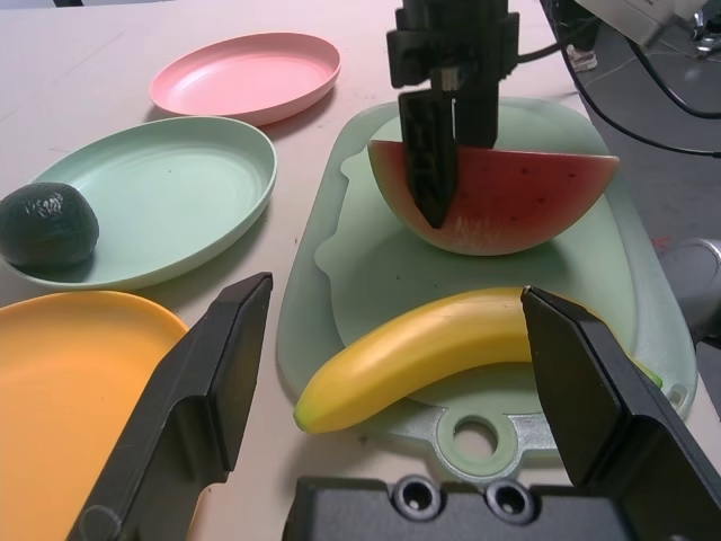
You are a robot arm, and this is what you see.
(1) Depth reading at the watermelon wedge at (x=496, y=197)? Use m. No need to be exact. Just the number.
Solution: 0.24
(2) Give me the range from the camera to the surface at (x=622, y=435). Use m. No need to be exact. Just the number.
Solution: 0.08
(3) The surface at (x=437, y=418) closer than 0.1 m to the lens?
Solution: Nope
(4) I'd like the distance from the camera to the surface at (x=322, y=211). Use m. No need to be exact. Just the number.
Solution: 0.32
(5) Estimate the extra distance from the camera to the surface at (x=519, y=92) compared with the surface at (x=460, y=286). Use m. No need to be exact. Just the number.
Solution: 0.15
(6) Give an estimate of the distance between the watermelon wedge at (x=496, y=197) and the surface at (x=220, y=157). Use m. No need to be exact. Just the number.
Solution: 0.24
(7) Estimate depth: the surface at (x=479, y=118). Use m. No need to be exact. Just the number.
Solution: 0.27
